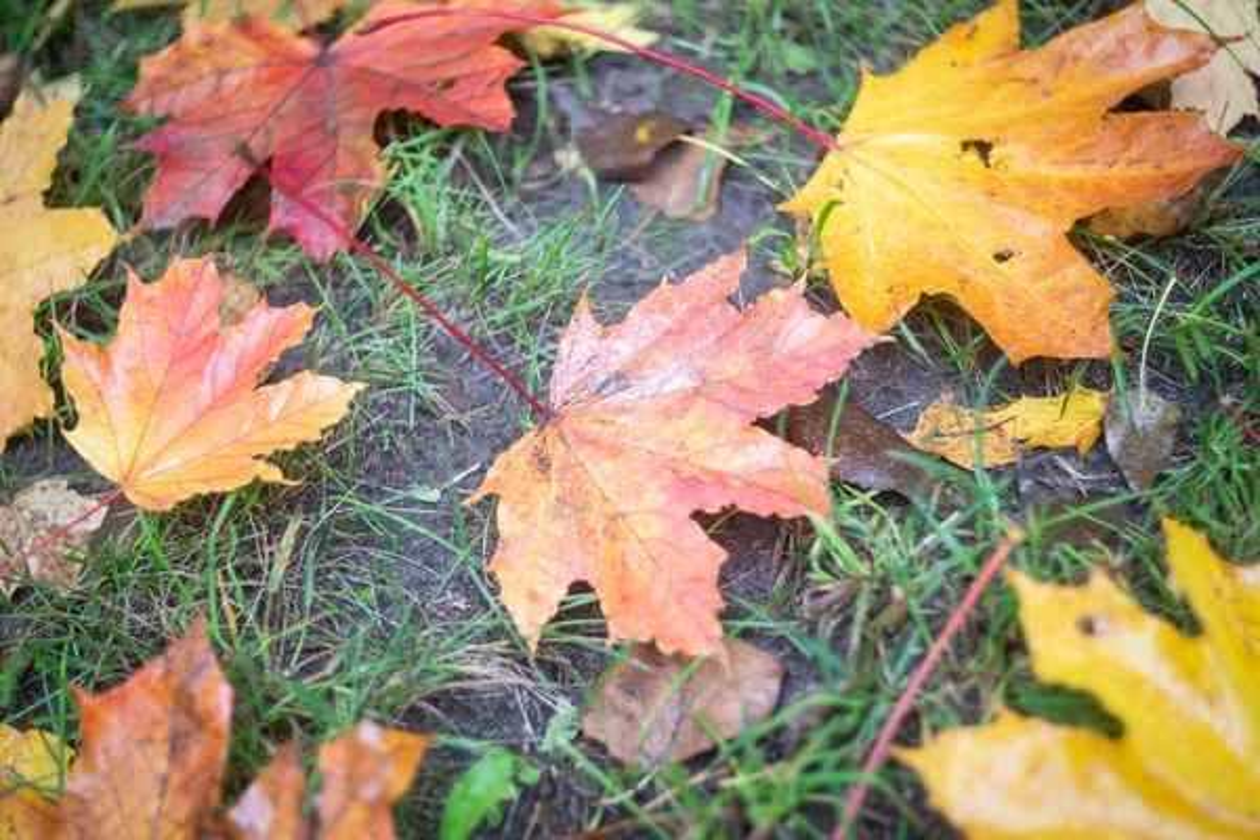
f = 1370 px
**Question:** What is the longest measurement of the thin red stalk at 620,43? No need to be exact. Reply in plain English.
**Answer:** My estimate is 16 cm.

